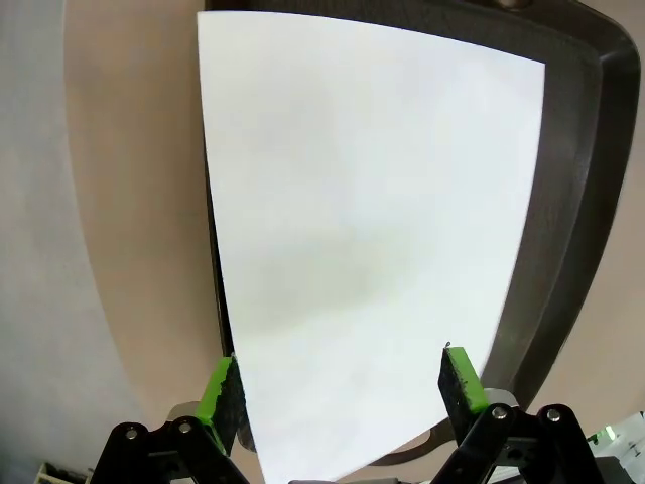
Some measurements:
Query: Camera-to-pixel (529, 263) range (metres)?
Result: 0.275
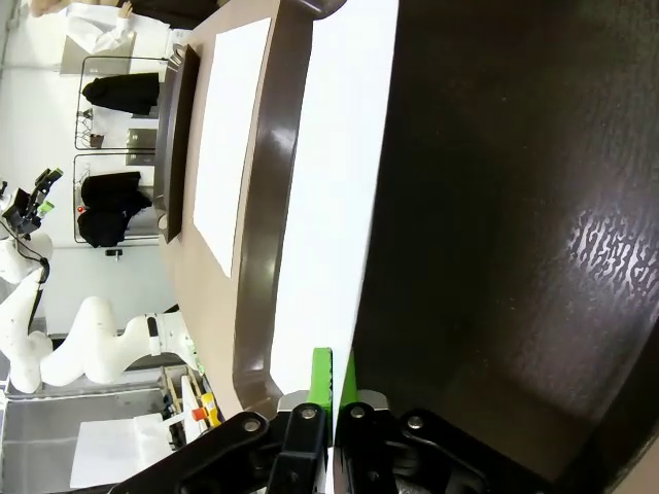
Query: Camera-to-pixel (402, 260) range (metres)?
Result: 0.192
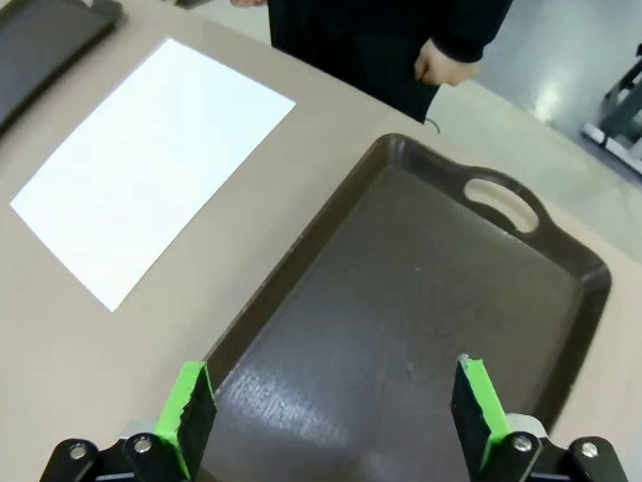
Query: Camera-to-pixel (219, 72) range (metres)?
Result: 0.522
